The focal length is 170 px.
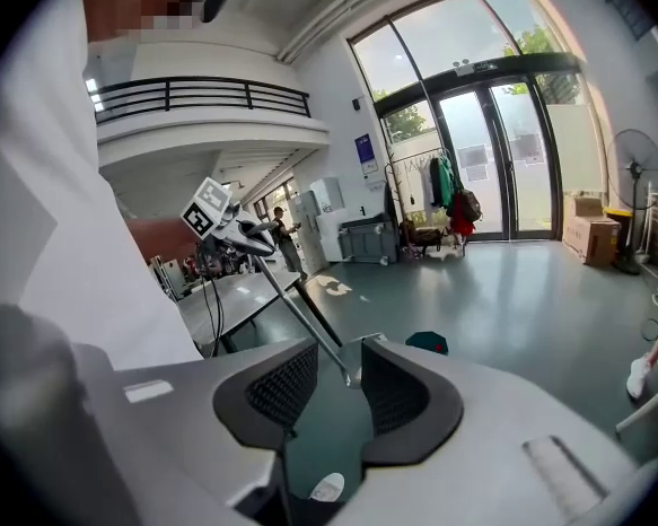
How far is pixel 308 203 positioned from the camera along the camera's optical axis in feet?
11.248

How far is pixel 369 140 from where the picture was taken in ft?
7.903

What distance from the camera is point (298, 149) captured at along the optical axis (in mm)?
3412

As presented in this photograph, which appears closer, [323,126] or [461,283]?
[461,283]

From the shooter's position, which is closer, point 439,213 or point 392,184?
point 439,213

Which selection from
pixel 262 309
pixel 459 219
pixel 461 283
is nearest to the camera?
pixel 262 309

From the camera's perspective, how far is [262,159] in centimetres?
332.7

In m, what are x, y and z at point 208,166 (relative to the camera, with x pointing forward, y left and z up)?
(2.532, 2.242, 1.752)

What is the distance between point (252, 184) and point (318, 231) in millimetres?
3056

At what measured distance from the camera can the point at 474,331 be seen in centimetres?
93.1

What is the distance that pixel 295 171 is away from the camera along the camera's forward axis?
3912mm

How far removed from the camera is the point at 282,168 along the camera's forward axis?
13.248 feet

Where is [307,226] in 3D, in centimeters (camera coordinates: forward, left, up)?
(367.5, 47.2, 80.2)

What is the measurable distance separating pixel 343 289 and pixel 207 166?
3241 millimetres

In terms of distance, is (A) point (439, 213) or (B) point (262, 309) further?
(A) point (439, 213)

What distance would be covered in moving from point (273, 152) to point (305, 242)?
2087 millimetres

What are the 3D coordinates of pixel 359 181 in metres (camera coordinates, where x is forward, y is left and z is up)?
(2.884, -0.546, 1.487)

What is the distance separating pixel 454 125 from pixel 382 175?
1.377 metres

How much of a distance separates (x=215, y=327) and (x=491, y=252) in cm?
293.7

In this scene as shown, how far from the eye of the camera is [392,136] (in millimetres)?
2394

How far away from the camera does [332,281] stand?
265.7 centimetres

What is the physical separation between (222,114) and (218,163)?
3.095ft

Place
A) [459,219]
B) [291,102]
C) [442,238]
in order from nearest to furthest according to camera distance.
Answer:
[459,219] < [442,238] < [291,102]
